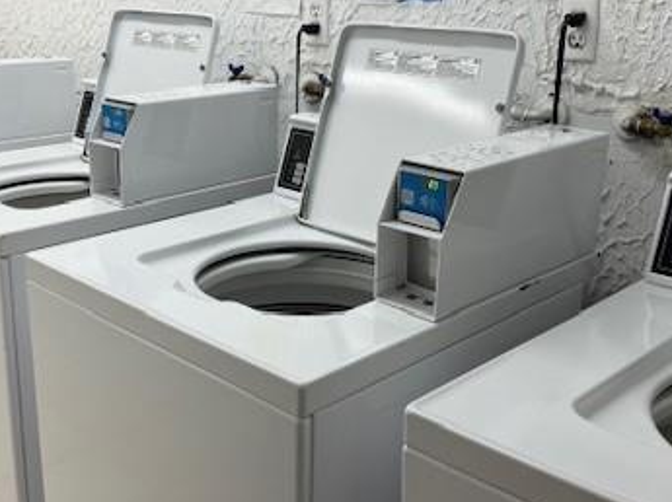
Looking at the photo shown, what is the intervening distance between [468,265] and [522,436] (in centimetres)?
40

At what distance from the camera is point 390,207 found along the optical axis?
130cm

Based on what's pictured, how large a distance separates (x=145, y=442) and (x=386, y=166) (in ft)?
2.31

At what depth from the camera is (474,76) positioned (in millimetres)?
1633

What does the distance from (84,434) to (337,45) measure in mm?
918

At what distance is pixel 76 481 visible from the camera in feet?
4.95

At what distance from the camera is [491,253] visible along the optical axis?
1.34m

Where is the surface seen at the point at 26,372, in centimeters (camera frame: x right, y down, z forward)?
(-60, 23, 168)

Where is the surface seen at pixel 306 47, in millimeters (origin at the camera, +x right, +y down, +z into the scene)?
(-70, -486, 2087)

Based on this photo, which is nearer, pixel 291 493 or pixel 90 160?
pixel 291 493

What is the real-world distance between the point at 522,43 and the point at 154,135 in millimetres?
778

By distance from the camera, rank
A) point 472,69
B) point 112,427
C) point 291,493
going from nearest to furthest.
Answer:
point 291,493 < point 112,427 < point 472,69

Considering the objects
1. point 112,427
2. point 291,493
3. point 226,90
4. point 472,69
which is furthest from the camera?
point 226,90

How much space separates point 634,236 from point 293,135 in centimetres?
73

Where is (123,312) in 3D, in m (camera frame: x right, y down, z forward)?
(-0.31, 0.09, 1.29)

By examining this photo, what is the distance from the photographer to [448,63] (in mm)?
1671

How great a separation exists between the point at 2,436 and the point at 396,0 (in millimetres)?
1208

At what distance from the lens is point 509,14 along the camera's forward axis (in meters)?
1.70

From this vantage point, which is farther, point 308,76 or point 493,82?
point 308,76

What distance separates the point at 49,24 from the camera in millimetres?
2866

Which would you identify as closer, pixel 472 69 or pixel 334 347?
pixel 334 347

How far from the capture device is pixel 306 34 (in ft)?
6.76

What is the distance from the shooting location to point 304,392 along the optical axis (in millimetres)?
1063
